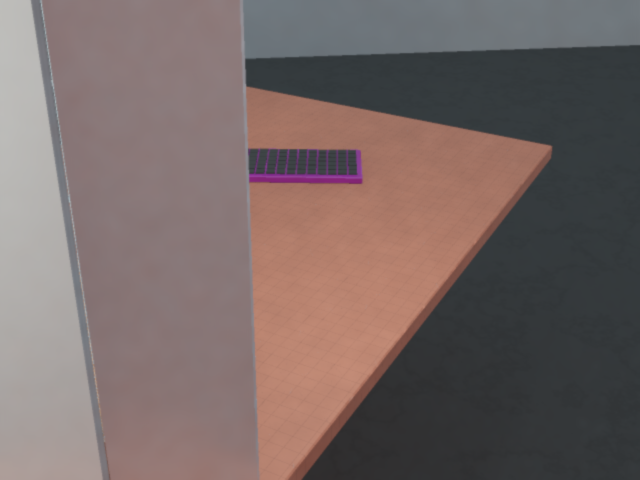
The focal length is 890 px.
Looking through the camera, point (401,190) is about 5.3 ft away.
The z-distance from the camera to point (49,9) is 2.2 ft.
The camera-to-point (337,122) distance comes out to 6.2 ft.
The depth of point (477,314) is 7.9 ft.
